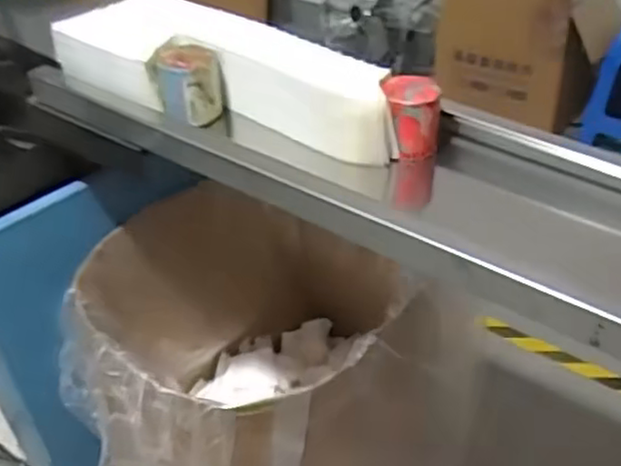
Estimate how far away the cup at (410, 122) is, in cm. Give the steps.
Edges: (401, 74), (423, 159)
Real size ~ 12.3 cm
Size in the image = sqrt((423 - 401)**2 + (159 - 74)**2) = 88 px
Focal length ~ 690 px
Depth = focal length * real size / size in the image = 690 * 12.3 / 88 = 96.4 cm
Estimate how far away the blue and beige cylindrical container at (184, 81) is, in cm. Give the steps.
Edges: (187, 37), (187, 124)
Real size ~ 12.9 cm
Size in the image = 124 - 37 = 87 px
Depth = focal length * real size / size in the image = 690 * 12.9 / 87 = 102.3 cm
